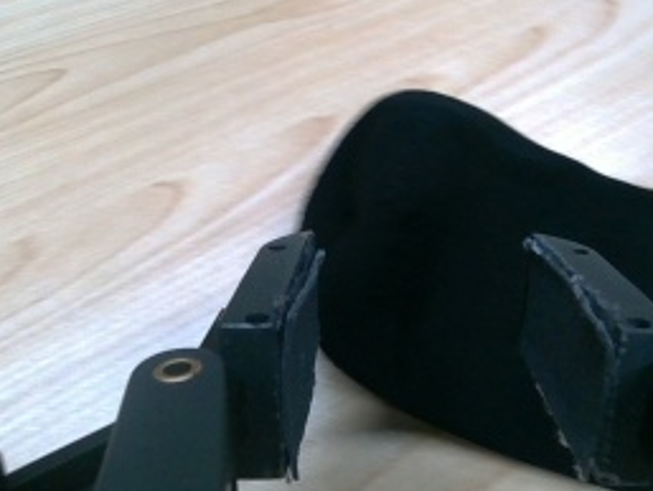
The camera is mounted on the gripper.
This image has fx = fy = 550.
Along the viewing direction, how far away is the surface at <240, 214> (mm)? Reply in plain English.
Somewhere near 155 mm.
camera to the surface at <222, 141> distance pls
[mm] Reply in plain English.
Estimated at 169 mm.
Give the depth of the surface at <567, 410> relative to the camera. [mm] Reply in plain English.
About 80 mm from the camera.
in the picture how much farther away the surface at <471, 131> is than the surface at <562, 410>
[mm] Reply in plain English.
Roughly 78 mm.
Checking: how far is the surface at <440, 47> from my camera right now (mm)? Reply in plain English.
About 184 mm from the camera.
Compute the depth of the surface at <628, 438> in camera coordinates. [mm] Reply in plain English.
Looks like 70 mm.
